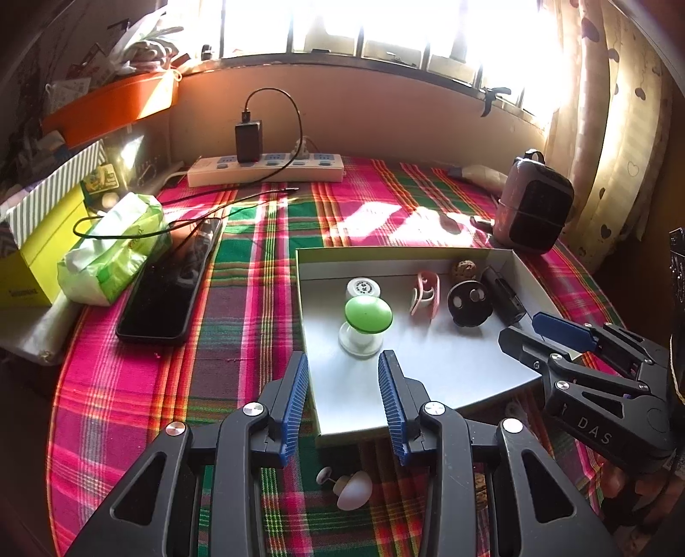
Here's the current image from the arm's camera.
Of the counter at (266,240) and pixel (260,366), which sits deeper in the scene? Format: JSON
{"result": "counter at (266,240)"}
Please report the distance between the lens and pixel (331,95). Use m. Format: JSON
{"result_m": 0.420}
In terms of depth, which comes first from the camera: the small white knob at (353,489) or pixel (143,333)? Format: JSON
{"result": "small white knob at (353,489)"}
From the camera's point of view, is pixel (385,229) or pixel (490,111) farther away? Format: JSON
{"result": "pixel (490,111)"}
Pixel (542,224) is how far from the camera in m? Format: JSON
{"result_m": 0.282}
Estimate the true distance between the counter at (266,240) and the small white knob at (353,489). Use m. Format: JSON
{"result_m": 0.241}
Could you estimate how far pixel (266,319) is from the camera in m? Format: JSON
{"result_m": 0.202}
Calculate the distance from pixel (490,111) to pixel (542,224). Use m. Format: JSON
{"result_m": 0.372}
